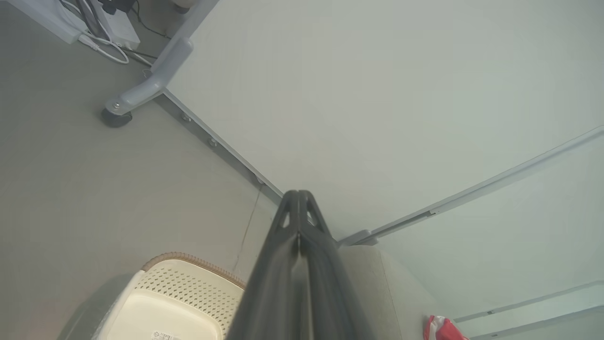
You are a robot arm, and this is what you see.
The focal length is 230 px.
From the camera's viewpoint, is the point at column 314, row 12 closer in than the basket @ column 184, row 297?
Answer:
no
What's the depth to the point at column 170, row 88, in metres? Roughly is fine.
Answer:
The camera is 0.65 metres from the point at column 170, row 88.
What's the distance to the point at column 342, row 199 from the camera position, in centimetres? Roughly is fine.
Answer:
88 centimetres, roughly.
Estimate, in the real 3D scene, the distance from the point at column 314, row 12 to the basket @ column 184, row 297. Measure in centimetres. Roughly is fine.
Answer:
roughly 65 centimetres
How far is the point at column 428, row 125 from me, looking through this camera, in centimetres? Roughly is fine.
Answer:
68 centimetres, roughly.
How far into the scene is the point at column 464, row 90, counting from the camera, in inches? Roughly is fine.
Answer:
Estimated at 24 inches.
